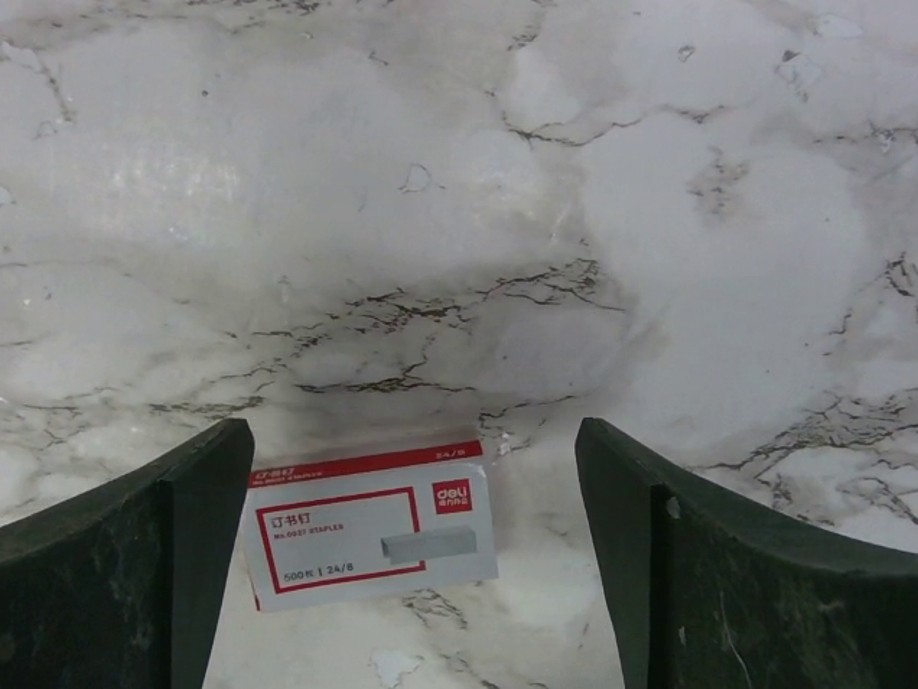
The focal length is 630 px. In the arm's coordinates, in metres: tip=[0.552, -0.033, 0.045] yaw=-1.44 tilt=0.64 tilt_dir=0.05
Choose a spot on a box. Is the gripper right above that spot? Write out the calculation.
Box: at (368, 523)
Spot straight below the gripper: (413, 398)
Error right in the image ≈ -0.013 m
Error up in the image ≈ -0.033 m
Image right, in the arm's axes = (cos(yaw), sin(yaw)) = (cos(-1.44), sin(-1.44)) = (0.130, -0.991)
Image up, in the arm's axes = (-sin(yaw), cos(yaw)) = (0.991, 0.130)
Move = error right · image right + error up · image up = -0.013 · (0.130, -0.991) + (-0.033) · (0.991, 0.130) = (-0.034, 0.009) m
Goal = tip + move = (0.552, -0.033) + (-0.034, 0.009) = (0.518, -0.024) m
Distance to move = √((-0.034)² + 0.009²) = 0.035 m
Lined up (within 0.02 m)? 0.035 ≥ 0.02, so no
